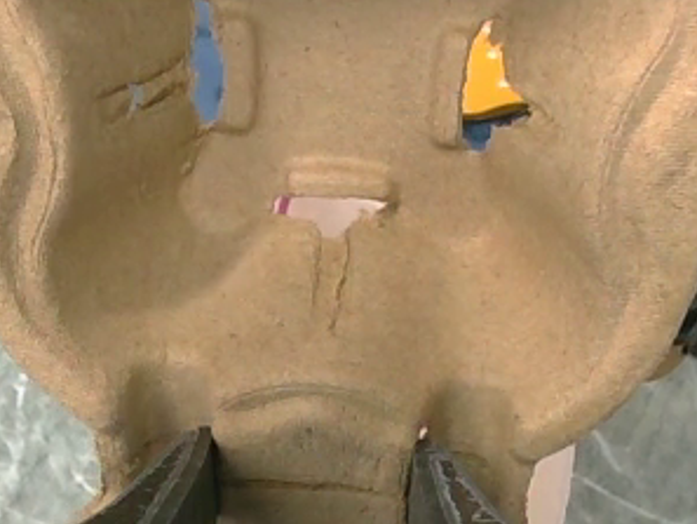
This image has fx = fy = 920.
1. Say the depth of the point at (357, 388). Give it in cm. Leave out the unit.
14.0
2. Is the camera closer to the point at (416, 276) than to the point at (38, 306)?
No
3. depth from camera for the point at (477, 407)
Give it in cm. Leave out the unit.
14.3
4. depth from camera for the point at (151, 299)
Give it in cm. Leave out the unit.
15.1
5. What depth does the camera see the point at (440, 85) at in cm? Leave out the unit.
15.1
6. Could you work out the distance between the point at (440, 85) and the point at (477, 407) in cm? Leave out the unit.
5.2
